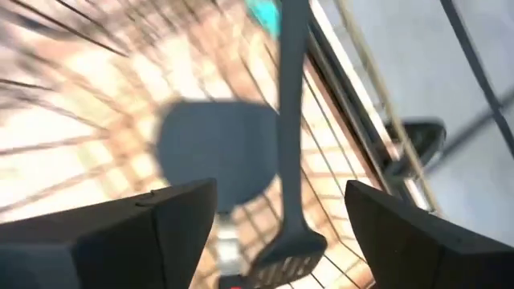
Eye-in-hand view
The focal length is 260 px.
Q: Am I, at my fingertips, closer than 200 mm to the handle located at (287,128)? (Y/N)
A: Y.
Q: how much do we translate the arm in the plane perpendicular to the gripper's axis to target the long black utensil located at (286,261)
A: That's 8 mm to the right and 74 mm down.
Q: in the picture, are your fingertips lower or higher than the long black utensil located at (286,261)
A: The fingertips are higher in the picture.
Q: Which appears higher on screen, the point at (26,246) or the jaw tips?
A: In the frame, the jaw tips appear higher than the point at (26,246).
